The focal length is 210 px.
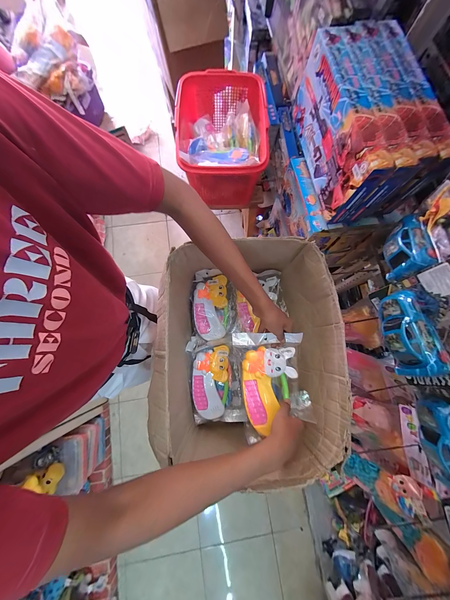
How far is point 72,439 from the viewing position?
3.186 feet

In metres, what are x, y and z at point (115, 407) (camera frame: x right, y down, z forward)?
(-0.639, 0.625, 1.243)

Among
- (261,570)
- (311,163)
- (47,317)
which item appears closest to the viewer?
(47,317)

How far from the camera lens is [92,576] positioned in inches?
40.00

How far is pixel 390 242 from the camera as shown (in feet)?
1.393

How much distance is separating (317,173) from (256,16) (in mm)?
978

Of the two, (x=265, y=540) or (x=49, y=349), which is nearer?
(x=49, y=349)

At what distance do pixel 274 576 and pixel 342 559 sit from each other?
368mm

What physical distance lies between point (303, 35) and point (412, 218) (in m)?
0.611

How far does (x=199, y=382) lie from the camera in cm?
61.0

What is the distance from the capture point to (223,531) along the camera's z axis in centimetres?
115.9

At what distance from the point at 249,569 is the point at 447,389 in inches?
57.39

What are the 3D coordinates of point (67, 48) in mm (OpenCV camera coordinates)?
(-806, -1289, 1065)

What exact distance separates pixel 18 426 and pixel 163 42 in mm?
1308

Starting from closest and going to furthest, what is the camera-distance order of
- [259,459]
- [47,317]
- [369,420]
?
[47,317]
[259,459]
[369,420]

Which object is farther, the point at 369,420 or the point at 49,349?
the point at 369,420

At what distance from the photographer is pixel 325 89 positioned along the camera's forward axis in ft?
1.624

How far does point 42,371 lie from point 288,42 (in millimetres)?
1085

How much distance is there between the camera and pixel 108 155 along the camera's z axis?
0.226 meters

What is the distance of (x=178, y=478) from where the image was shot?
29.7 centimetres

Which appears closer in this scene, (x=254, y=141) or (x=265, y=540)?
(x=254, y=141)

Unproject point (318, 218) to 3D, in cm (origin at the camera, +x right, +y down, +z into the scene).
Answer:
(27.6, -24.0, 61.2)

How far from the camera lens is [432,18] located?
52.7 cm
